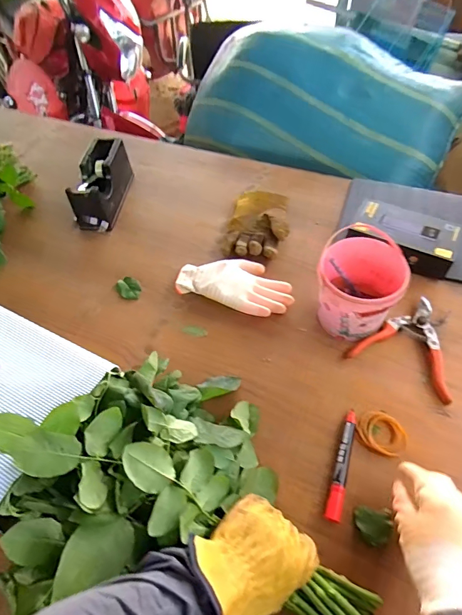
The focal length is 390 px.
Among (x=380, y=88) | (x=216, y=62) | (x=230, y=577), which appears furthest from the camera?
(x=216, y=62)

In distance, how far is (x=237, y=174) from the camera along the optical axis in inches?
38.20

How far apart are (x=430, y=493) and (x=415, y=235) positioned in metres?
0.463

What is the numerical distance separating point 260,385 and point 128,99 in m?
1.722

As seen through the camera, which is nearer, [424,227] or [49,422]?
[49,422]

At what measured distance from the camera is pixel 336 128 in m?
1.096

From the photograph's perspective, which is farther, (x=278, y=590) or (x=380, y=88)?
(x=380, y=88)

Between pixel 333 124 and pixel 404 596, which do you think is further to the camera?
pixel 333 124

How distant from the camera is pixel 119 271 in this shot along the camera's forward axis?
802 mm

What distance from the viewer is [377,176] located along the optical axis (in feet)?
3.607

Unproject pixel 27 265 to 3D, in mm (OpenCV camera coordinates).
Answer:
(-449, -92, 869)

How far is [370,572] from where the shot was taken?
1.574 ft

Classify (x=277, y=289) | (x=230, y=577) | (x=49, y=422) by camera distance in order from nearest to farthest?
(x=230, y=577) → (x=49, y=422) → (x=277, y=289)

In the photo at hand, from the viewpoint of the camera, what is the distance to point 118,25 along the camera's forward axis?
1.566 metres

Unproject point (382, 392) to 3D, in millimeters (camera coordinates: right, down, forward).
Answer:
(233, 132, 608)

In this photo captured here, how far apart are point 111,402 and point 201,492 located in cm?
14.7

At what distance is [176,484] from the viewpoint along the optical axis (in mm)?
422

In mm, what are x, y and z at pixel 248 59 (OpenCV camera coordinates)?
(51, -705, 1120)

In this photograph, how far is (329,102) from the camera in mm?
1079

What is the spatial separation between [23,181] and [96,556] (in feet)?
2.850

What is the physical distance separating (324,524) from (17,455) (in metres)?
0.376

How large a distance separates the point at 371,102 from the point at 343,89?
0.082 metres

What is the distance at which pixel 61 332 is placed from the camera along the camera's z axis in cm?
69.8
